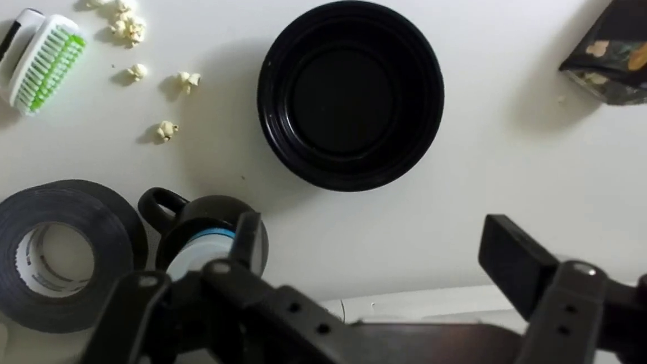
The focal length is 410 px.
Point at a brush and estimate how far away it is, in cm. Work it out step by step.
Location: (47, 61)
Endpoints: (5, 99), (63, 16)
Span in pixels = sqrt((63 - 5)**2 + (99 - 16)**2) = 101 px
Real span ~ 10.1 cm
Depth = focal length * real span / span in pixels = 410 * 10.1 / 101 = 41.0 cm
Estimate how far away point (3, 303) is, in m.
0.411
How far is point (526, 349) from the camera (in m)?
0.077
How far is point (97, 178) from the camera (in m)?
0.448
